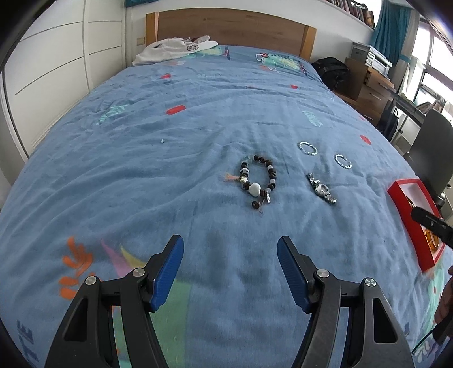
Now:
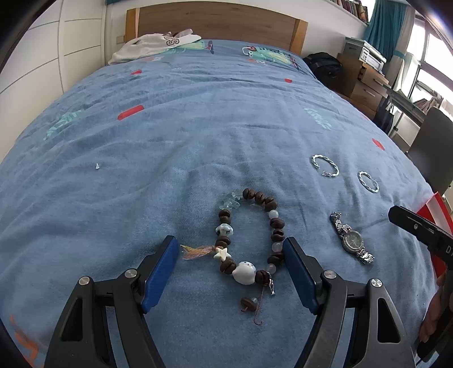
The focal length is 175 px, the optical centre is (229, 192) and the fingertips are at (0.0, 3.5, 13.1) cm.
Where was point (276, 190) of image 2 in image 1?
[272, 157]
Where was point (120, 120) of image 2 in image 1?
[170, 114]
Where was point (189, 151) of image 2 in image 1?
[224, 135]
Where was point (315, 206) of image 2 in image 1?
[295, 166]
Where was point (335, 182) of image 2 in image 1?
[313, 157]
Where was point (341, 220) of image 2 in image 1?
[314, 178]
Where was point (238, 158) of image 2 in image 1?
[251, 140]
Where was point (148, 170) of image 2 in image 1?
[199, 144]
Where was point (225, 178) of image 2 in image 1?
[244, 149]
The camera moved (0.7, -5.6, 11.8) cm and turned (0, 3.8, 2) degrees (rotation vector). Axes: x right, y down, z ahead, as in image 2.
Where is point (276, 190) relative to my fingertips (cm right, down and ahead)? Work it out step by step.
Same point in image 1: (272, 157)
Lens distortion: too large to triangulate
Depth by eye ≈ 15.0 cm
Right of the camera = (x − centre x) × depth / focal length = (276 − 229) × 15.0 / 175 = 4.0 cm
Down from the camera = (y − centre y) × depth / focal length = (190 − 192) × 15.0 / 175 = -0.2 cm
Offset = (right, down, depth) − fingertips = (4.0, -0.2, 15.0) − (0.0, 3.5, 13.1) = (4.0, -3.7, 1.9) cm
Between the fingers? no
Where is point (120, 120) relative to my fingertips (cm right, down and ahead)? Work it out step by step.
Same point in image 1: (170, 114)
Lens distortion: too large to triangulate
Depth by eye ≈ 20.2 cm
Right of the camera ≈ -16.0 cm
Down from the camera ≈ -10.6 cm
Offset = (right, down, depth) − fingertips = (-16.0, -10.6, 20.2) − (0.0, 3.5, 13.1) = (-16.0, -14.1, 7.1) cm
Between the fingers? no
